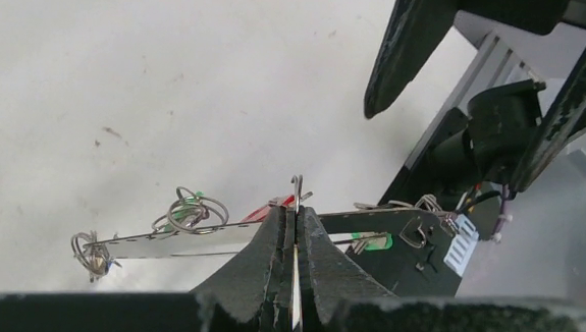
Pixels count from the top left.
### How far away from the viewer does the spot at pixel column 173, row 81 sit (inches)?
16.6 inches

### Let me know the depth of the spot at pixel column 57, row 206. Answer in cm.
34.1 centimetres

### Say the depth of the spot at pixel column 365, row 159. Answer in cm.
48.8 centimetres

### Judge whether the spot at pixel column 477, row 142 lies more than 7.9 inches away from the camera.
yes

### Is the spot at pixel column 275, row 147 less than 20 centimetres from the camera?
no

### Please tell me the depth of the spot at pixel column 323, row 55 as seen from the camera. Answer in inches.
20.3 inches

